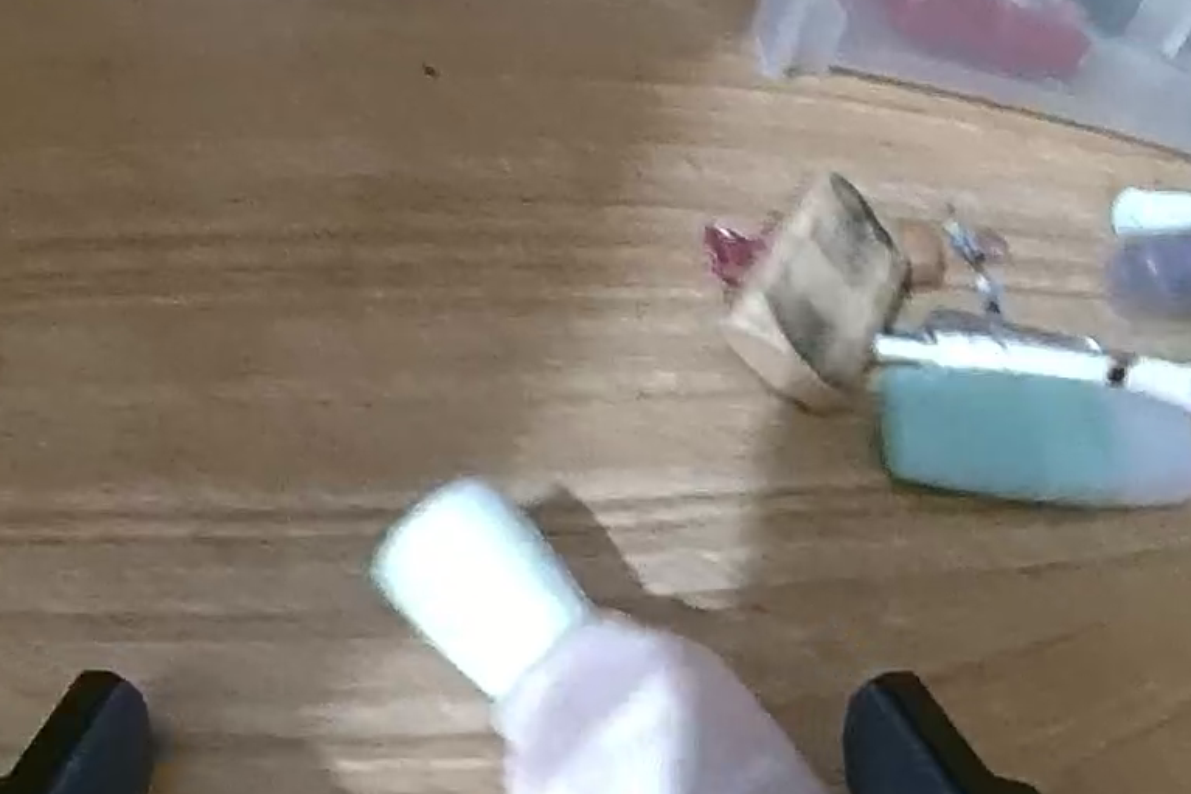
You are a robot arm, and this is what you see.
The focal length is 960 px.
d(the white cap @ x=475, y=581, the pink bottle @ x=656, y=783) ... 3cm
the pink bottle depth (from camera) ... 11cm
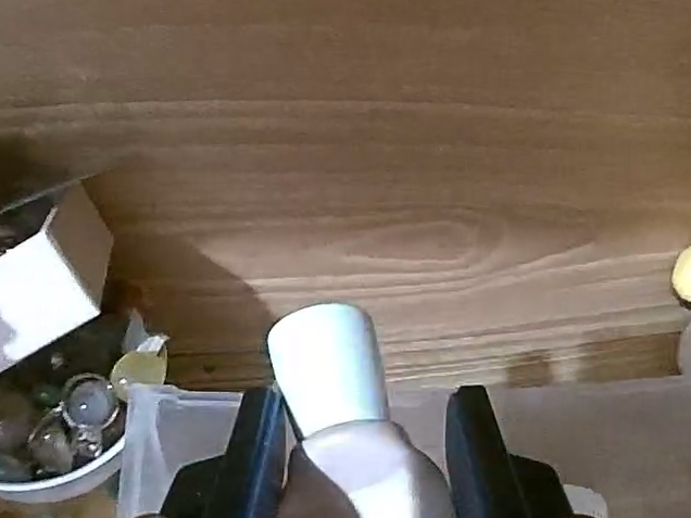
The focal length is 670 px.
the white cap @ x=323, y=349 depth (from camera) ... 12cm
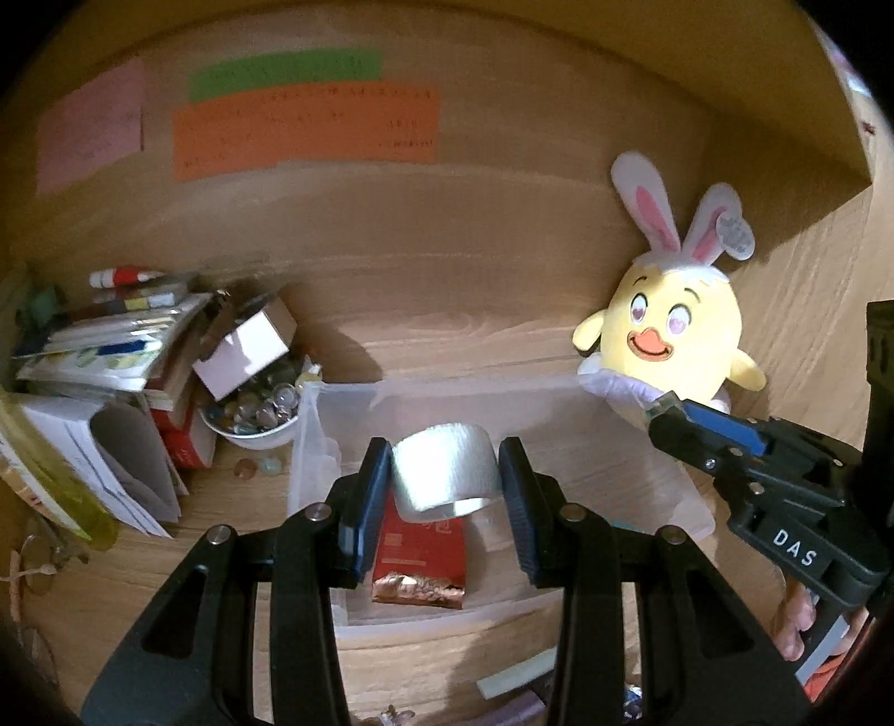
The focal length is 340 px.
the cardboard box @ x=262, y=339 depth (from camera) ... 21cm
